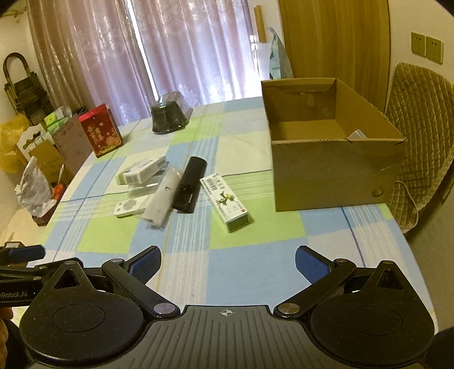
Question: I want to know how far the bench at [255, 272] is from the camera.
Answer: Estimated at 0.272m.

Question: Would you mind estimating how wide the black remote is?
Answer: Approximately 0.042m.

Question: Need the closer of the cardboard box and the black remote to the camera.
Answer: The cardboard box, it seems.

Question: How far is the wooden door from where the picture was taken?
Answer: 0.547m or so.

